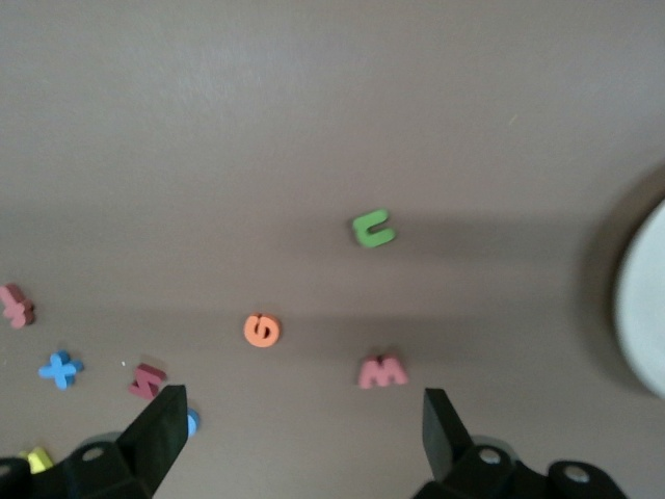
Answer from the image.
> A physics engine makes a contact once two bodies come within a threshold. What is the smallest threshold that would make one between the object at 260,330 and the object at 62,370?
Approx. 13.6 cm
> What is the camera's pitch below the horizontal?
Approx. 77°
